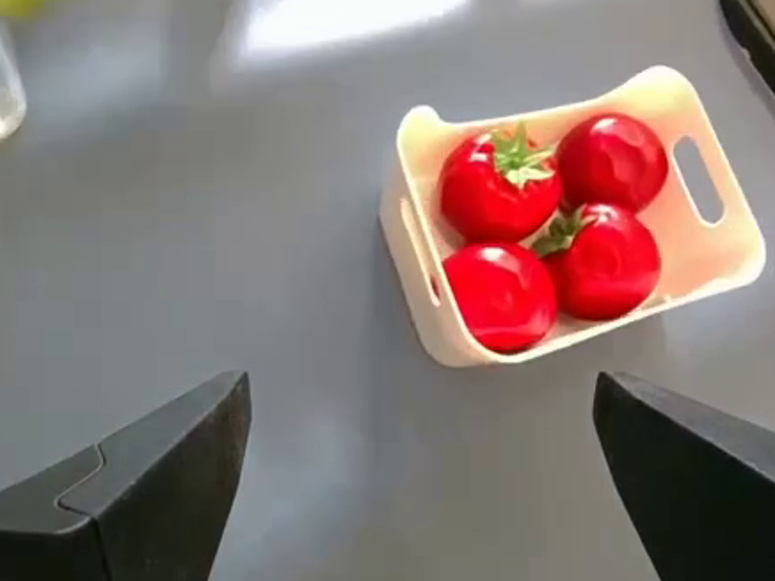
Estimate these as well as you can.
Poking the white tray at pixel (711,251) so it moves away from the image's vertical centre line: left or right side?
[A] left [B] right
A
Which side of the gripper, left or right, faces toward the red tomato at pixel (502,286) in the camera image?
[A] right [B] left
A
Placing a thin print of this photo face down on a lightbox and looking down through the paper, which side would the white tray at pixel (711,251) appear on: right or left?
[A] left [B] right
A
